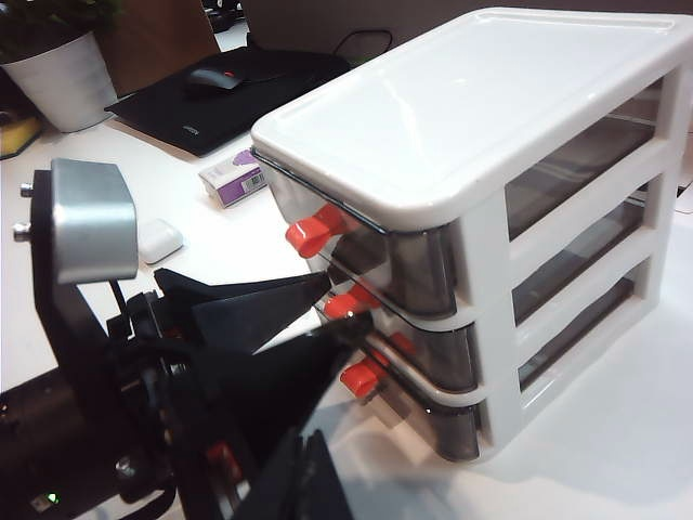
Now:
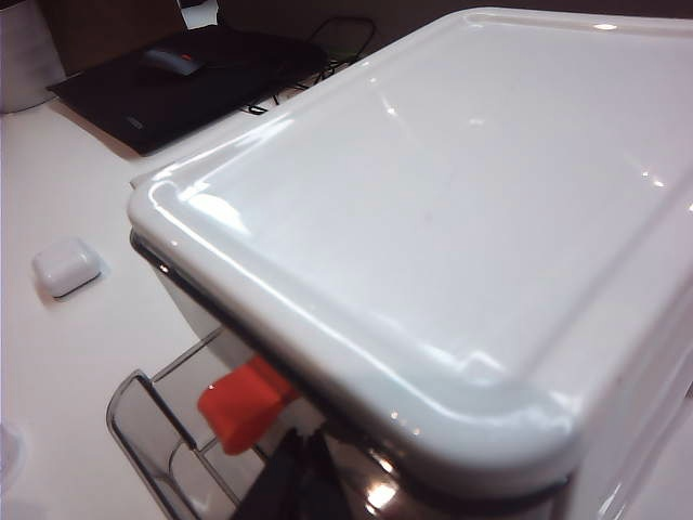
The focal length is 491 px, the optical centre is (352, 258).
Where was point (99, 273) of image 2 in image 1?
[182, 245]
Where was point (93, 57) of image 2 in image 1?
[140, 82]
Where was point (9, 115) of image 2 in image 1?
[71, 134]
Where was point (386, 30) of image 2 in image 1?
[401, 39]
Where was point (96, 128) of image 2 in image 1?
[154, 139]
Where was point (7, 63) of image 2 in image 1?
[69, 88]
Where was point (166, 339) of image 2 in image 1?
hidden
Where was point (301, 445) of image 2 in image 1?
on the gripper
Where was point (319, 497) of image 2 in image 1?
on the gripper
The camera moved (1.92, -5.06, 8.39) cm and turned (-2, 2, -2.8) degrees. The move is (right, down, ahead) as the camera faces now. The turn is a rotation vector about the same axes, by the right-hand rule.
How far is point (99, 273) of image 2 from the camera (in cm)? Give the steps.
Same point in image 1: (182, 245)
Lens distortion: small
Corrected for the turn = (182, 245) rotated by (2, -2, 2.8) degrees = (164, 219)
Disparity in x = 164 - 99 = 65 px
Pixels from centre = 164 - 352 = -188 px
Depth = (focal length * move right - pixels from centre * move ahead) / disparity = (491 * 1.92 - (-188) * 8.39) / 65 = (942.72 - (-1577.32)) / 65 = 2520.04 / 65 = 38.8 cm
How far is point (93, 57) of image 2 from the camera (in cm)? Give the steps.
Same point in image 1: (140, 82)
Lens distortion: small
Corrected for the turn = (140, 82) rotated by (2, -2, 2.8) degrees = (126, 49)
Disparity in x = 126 - 93 = 33 px
Pixels from centre = 126 - 352 = -226 px
Depth = (focal length * move right - pixels from centre * move ahead) / disparity = (491 * 1.92 - (-226) * 8.39) / 33 = (942.72 - (-1896.14)) / 33 = 2838.86 / 33 = 86.0 cm
